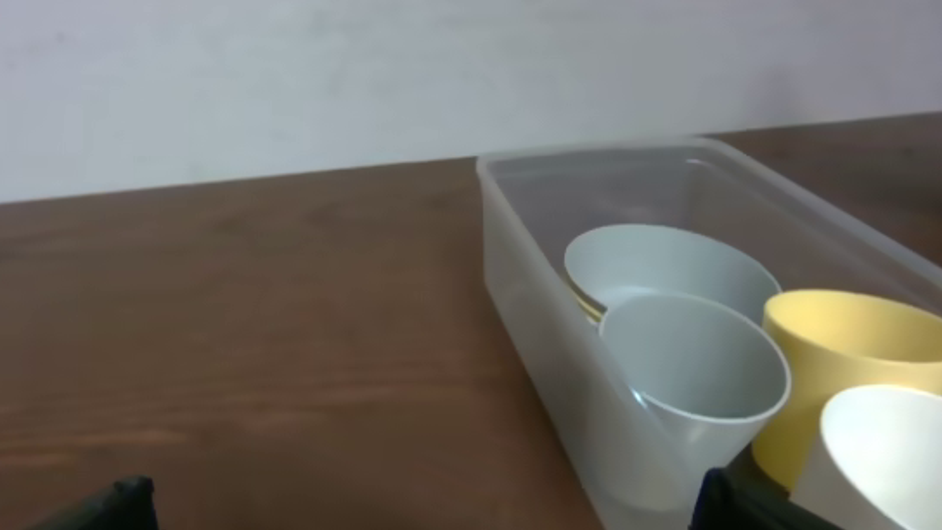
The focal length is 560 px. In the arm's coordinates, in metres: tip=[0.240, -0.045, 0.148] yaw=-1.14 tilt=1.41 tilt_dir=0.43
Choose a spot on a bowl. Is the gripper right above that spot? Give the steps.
Bowl: at (671, 265)
Spot straight below the gripper: below the image
Gap right in the image ≈ 0.172 m
Gap up in the image ≈ 0.259 m
Image right, in the arm's axes = (cos(yaw), sin(yaw)) = (cos(-1.14), sin(-1.14)) = (0.418, -0.909)
Image up, in the arm's axes = (-sin(yaw), cos(yaw)) = (0.909, 0.418)
Move = gap right * image right + gap up * image up = 0.172 * (0.418, -0.909) + 0.259 * (0.909, 0.418) = (0.307, -0.048) m
New position = tip + move = (0.240, -0.045) + (0.307, -0.048) = (0.547, -0.093) m
Distance to move = sqrt(0.307^2 + (-0.048)^2) = 0.311 m
Lined up (within 0.02 m)? 0.311 >= 0.02, so no
